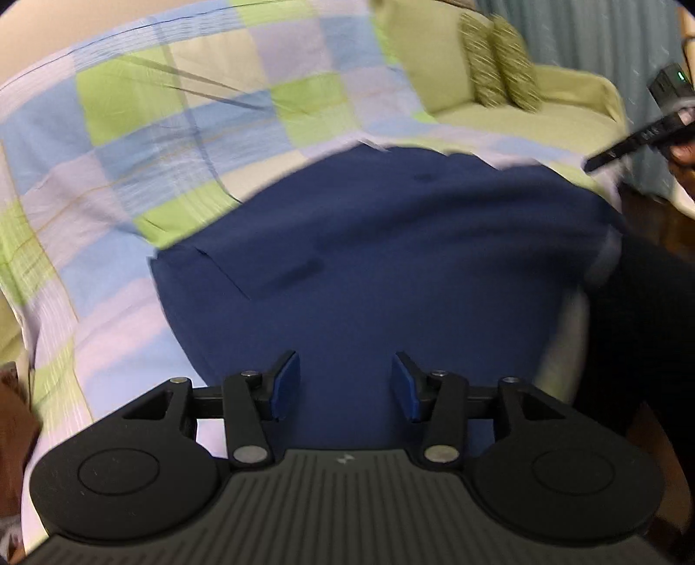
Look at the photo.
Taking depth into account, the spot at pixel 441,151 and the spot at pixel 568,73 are 1.113 meters apart.
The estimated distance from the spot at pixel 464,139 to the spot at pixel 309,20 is 0.419 meters.
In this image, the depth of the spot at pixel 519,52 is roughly 0.782 meters.
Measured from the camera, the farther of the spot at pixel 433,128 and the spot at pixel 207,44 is the spot at pixel 433,128.
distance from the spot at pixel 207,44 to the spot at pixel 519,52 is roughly 0.967 meters
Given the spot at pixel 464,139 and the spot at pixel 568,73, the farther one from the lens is the spot at pixel 568,73.
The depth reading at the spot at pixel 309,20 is 0.526 meters.
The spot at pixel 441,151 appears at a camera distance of 0.499 meters.
